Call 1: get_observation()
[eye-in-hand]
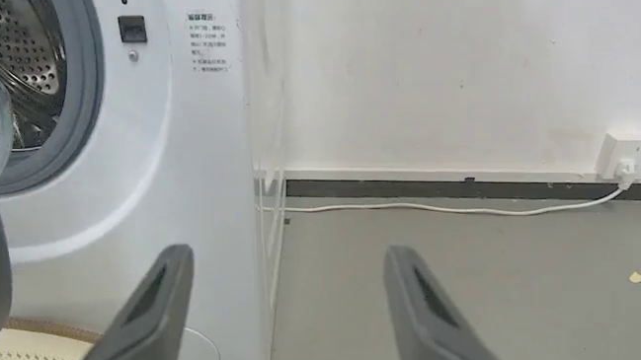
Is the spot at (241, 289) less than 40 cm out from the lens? nope
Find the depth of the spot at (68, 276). roughly 53.0 cm
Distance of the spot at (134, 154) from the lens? roughly 47.2 cm
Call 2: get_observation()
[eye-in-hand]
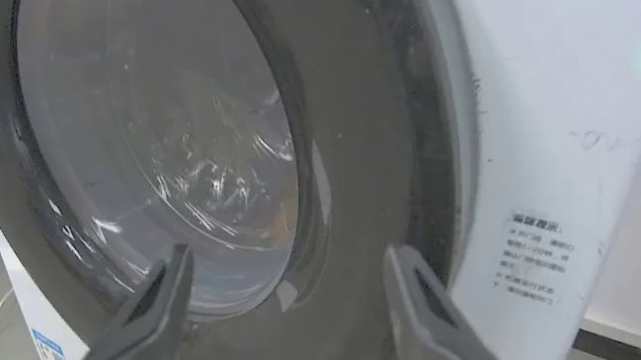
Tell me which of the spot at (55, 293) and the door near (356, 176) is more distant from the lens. the spot at (55, 293)
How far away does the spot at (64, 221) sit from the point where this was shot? roughly 46.0 cm
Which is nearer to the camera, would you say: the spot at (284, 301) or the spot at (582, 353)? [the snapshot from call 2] the spot at (284, 301)
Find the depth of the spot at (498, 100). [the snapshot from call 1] roughly 102.3 cm
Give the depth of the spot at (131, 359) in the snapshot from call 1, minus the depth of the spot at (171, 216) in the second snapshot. -36.6 cm
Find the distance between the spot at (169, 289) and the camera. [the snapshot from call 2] roughly 9.6 cm
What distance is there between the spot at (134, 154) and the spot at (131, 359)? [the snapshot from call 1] roughly 42.7 cm
